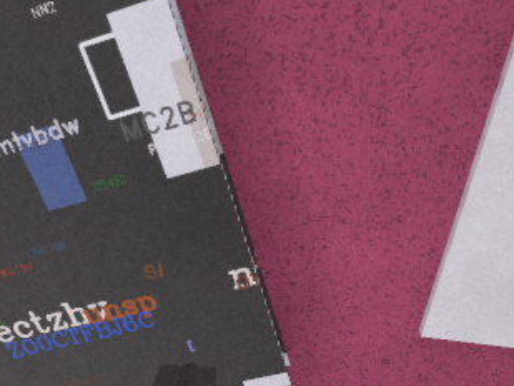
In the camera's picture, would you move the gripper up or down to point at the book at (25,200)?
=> Up.
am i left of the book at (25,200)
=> No.
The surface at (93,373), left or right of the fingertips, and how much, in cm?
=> Left by 4.0 cm.
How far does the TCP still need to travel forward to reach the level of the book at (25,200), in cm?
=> 4.2 cm.
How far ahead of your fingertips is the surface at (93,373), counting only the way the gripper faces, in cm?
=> 4.2 cm.
